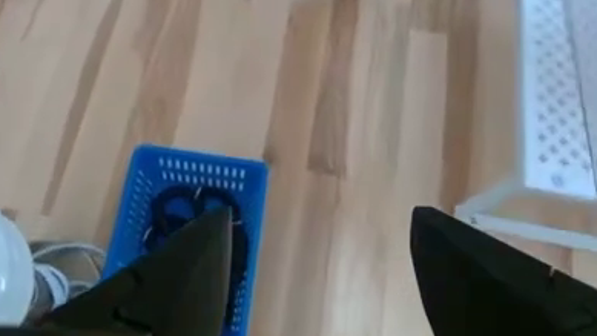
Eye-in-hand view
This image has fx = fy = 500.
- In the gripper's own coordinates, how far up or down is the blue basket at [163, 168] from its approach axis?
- It's 12.0 cm down.
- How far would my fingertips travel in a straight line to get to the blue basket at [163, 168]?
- 34.9 cm in a straight line.
